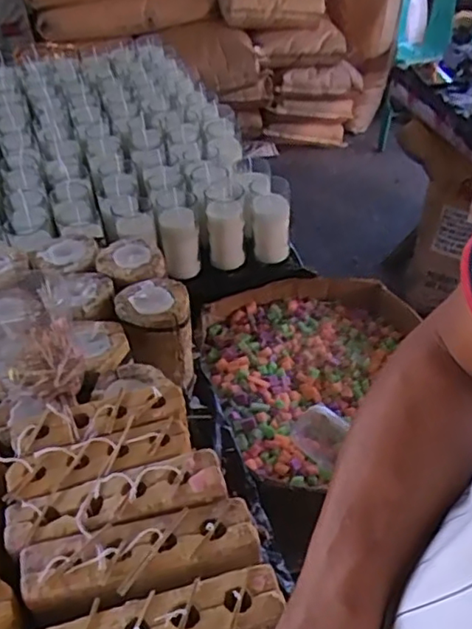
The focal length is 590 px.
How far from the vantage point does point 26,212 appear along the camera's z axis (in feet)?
3.140

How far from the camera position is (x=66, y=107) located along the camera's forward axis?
1267 millimetres

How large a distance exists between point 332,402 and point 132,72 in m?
0.919

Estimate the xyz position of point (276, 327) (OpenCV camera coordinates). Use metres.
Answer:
(0.068, 0.026, 1.008)

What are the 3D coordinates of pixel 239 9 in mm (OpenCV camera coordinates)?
(13, -1254, 2629)

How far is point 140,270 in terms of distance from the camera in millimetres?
783

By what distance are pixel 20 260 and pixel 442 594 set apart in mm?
684

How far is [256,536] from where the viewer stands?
1.473ft

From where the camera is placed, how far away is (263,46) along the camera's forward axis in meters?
2.651

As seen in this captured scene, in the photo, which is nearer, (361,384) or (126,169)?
(361,384)

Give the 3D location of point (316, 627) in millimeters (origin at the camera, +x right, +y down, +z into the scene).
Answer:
(46, 180, 317)

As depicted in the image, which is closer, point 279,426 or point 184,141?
point 279,426

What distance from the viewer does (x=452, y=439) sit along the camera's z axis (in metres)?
0.368

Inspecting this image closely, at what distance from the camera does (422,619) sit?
0.289 m

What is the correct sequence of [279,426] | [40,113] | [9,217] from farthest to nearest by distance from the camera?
1. [40,113]
2. [9,217]
3. [279,426]

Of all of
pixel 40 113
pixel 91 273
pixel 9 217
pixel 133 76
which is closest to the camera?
pixel 91 273

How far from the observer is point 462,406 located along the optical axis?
376mm

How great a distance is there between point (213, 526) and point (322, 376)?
0.525 meters

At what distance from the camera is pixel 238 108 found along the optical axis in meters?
2.543

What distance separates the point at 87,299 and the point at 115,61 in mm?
898

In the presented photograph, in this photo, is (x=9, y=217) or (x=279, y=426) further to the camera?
(x=9, y=217)

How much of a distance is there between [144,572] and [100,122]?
3.270ft

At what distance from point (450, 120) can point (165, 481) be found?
4.860 feet
